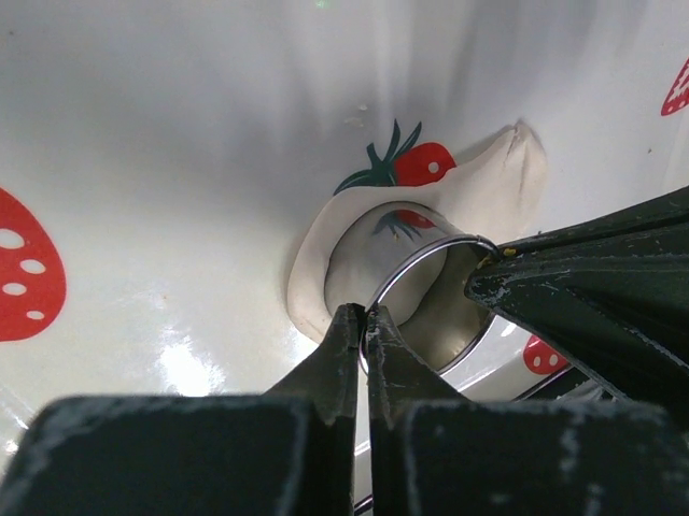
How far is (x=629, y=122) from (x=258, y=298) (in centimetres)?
18.3

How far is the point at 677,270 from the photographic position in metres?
0.109

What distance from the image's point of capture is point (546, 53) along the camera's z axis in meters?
0.162

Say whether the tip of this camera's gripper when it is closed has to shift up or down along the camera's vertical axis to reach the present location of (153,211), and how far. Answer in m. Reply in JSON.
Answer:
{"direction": "up", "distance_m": 0.032}

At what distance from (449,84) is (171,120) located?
87 mm

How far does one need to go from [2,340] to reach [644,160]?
27.3 cm

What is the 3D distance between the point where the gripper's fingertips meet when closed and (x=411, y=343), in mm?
42

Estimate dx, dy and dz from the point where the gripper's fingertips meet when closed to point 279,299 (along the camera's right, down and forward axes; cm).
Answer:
(-3.0, -0.5, 1.3)

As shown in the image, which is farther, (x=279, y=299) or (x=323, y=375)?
(x=279, y=299)

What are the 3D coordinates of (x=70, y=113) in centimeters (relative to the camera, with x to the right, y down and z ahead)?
(-6.1, -3.3, 10.7)

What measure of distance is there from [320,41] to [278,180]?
4.0 centimetres

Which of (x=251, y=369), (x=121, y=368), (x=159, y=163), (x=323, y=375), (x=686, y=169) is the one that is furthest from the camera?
(x=686, y=169)

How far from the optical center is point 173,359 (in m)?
0.154

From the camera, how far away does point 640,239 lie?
0.118 m

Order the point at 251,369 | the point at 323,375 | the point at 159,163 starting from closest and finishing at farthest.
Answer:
the point at 323,375
the point at 159,163
the point at 251,369

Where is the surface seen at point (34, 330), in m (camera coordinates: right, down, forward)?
(-0.083, 0.020, 0.128)

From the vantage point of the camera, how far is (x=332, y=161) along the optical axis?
5.69 inches

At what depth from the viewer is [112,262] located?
0.129 meters

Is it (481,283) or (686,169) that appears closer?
(481,283)

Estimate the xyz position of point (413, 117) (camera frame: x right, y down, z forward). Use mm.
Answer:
(23, -46, 150)

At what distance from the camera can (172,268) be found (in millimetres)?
138

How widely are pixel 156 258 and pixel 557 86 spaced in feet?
0.508

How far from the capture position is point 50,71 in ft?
0.333

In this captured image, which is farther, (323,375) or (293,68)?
(293,68)

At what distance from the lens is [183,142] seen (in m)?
0.121

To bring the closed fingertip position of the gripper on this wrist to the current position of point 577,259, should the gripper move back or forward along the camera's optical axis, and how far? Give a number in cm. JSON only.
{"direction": "back", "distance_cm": 2.0}

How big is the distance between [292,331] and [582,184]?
15.1 cm
